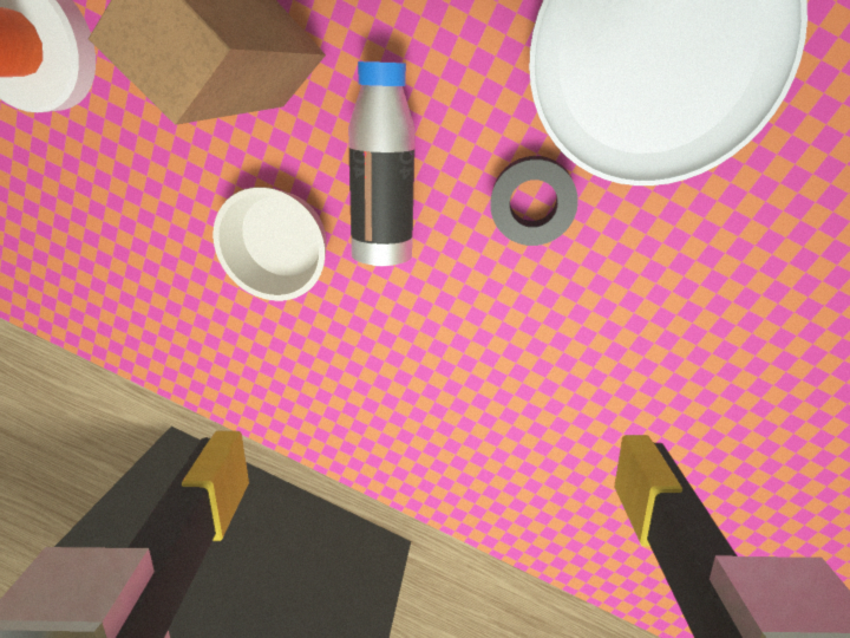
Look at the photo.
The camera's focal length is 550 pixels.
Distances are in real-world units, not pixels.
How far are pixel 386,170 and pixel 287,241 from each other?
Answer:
about 116 mm
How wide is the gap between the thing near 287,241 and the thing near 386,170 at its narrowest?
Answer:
about 20 mm
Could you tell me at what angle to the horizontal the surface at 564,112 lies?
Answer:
about 22 degrees
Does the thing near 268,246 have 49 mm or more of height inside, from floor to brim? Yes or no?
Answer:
no
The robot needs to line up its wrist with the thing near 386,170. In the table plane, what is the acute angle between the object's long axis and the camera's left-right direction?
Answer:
about 88 degrees
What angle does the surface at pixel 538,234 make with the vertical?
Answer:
about 90 degrees
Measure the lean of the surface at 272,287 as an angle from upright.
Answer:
about 15 degrees
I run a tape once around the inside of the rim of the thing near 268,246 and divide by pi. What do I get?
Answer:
about 77 mm
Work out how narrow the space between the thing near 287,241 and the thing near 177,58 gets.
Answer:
about 52 mm
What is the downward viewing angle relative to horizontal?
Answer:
about 64 degrees
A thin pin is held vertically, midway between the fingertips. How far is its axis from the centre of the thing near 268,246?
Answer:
about 157 mm
